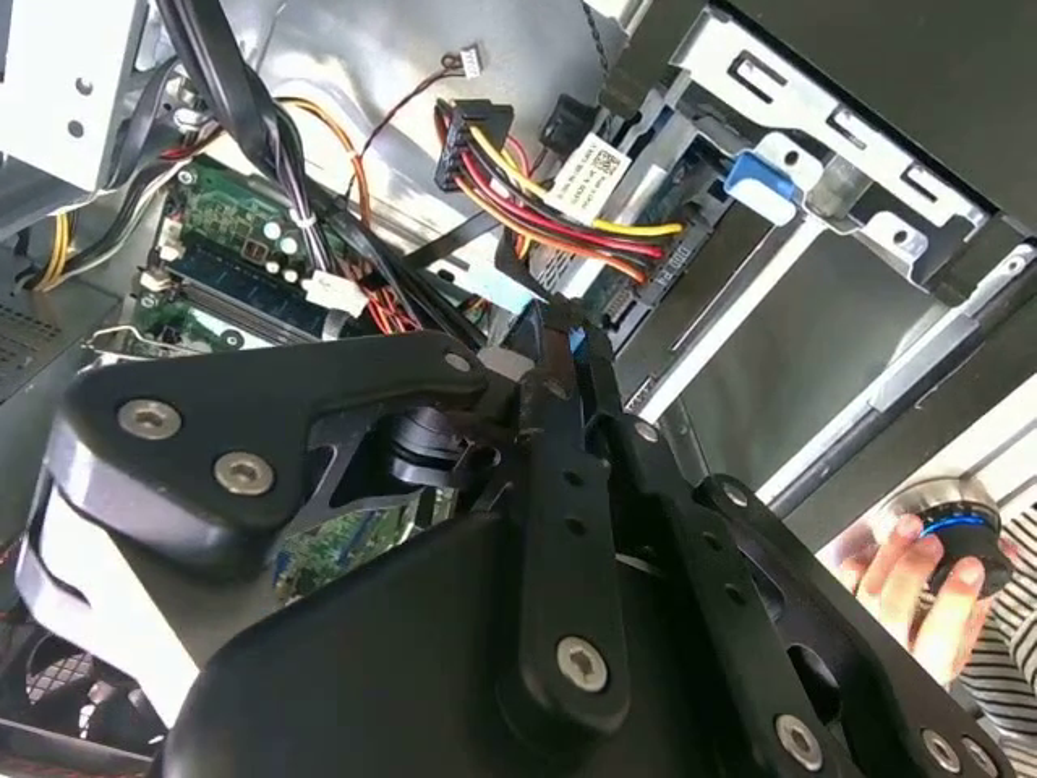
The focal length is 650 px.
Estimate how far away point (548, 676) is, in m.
0.060
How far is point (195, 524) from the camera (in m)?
0.064
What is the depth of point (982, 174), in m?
0.133
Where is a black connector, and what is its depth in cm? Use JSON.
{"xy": [571, 122], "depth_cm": 25.6}
